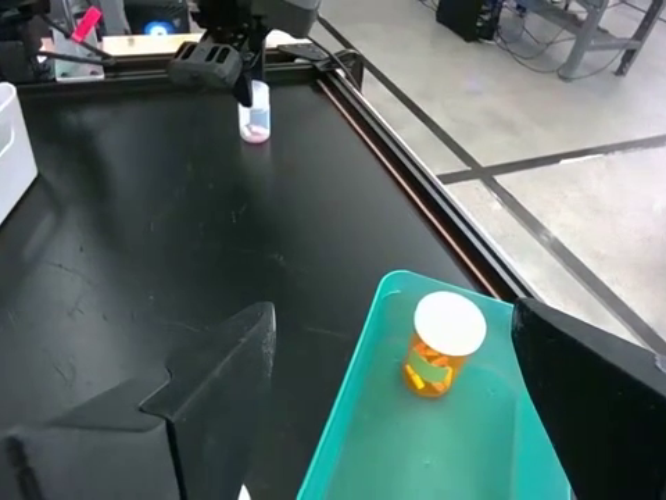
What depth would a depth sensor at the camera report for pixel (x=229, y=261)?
403 millimeters.
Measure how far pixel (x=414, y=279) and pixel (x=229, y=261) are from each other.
170 millimeters.
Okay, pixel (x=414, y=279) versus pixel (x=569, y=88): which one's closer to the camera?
Pixel (x=414, y=279).
